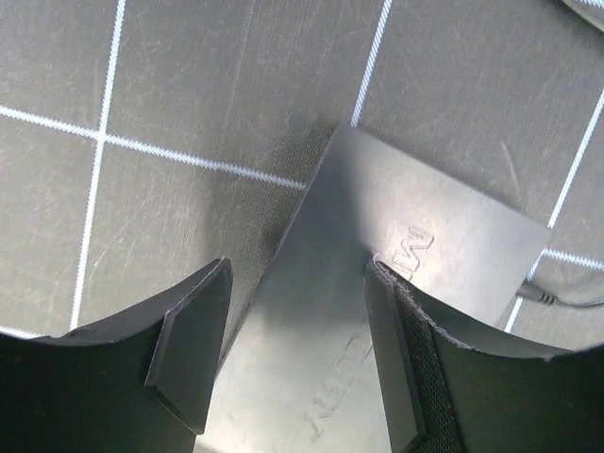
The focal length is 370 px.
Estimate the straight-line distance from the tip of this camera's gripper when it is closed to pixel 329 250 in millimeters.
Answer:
16

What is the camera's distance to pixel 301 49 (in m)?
0.158

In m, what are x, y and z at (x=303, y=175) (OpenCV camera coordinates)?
(0.000, -0.023, 0.169)

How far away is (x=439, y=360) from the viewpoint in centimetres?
7.2

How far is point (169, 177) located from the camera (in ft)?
0.555

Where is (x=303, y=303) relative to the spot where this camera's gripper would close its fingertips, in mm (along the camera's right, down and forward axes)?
(3, 14, 5)

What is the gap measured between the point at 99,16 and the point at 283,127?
90mm

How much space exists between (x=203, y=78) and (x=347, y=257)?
99 mm

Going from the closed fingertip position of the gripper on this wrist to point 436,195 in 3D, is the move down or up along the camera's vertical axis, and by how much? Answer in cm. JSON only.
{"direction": "up", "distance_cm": 3.0}

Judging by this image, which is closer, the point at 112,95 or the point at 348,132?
the point at 348,132

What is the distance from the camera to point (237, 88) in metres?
0.161

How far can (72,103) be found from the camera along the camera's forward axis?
16.2 centimetres

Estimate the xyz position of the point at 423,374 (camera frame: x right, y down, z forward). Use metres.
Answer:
(0.026, 0.033, 0.081)

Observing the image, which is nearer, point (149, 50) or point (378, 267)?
point (378, 267)

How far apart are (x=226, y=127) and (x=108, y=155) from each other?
5.6 cm

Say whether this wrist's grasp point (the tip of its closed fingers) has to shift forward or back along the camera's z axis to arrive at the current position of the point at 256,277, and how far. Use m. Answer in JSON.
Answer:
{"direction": "forward", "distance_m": 0.030}

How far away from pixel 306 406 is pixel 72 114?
6.59 inches

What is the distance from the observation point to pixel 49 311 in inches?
7.20

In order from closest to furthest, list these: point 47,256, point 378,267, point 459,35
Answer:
1. point 378,267
2. point 459,35
3. point 47,256

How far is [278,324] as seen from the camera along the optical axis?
0.515ft

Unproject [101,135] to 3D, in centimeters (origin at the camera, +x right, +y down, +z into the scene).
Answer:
(-9.1, -4.1, 16.5)

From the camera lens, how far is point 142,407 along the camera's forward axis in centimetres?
7.0

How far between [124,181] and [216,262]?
6.8 cm

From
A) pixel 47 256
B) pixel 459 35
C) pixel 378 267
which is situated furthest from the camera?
pixel 47 256

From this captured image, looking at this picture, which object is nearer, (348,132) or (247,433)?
(348,132)

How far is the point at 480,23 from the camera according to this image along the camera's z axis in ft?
0.510

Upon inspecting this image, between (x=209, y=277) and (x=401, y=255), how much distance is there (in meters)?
0.078
